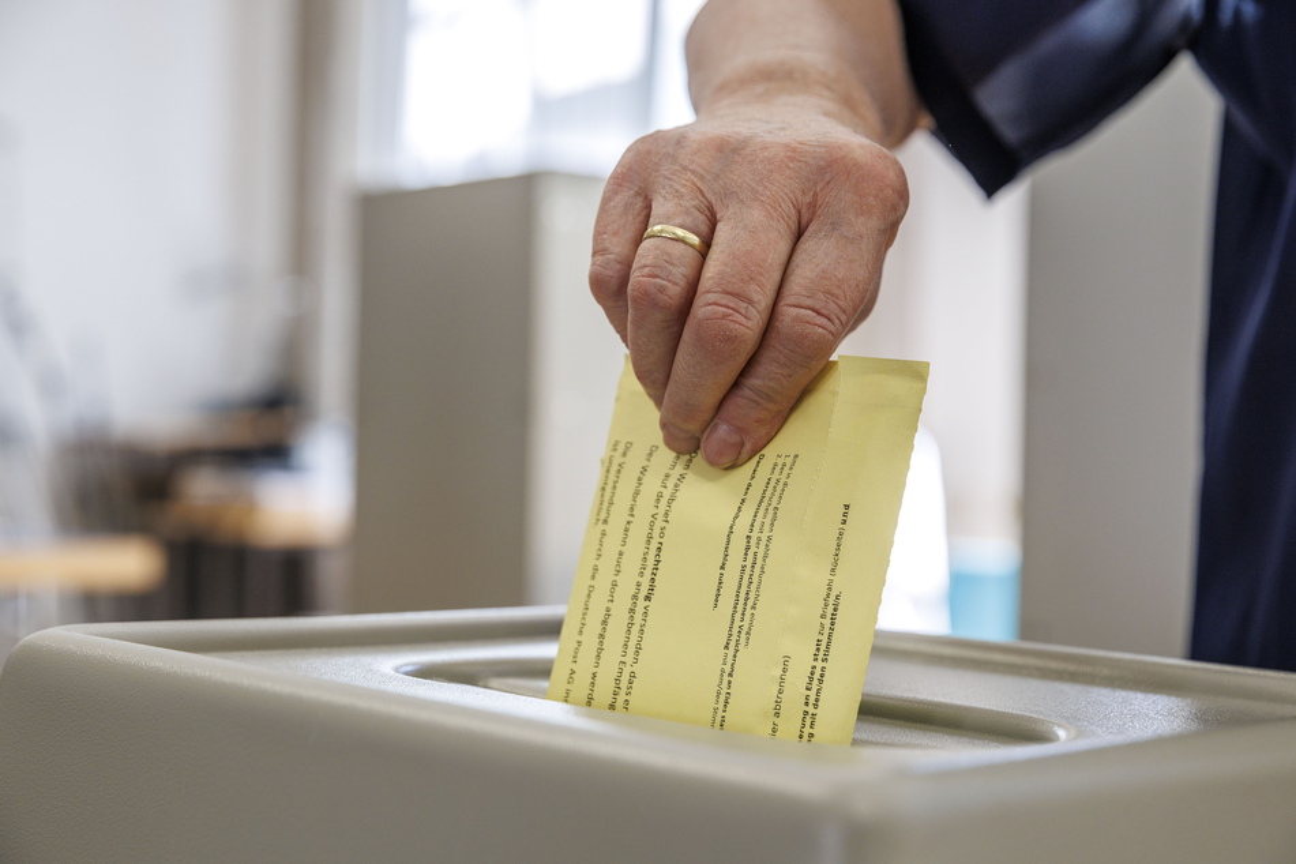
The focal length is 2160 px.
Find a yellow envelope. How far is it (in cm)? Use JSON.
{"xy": [744, 564], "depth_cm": 87.3}
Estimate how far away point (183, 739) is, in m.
0.82
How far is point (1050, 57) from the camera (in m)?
1.15
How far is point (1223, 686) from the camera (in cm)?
91.9
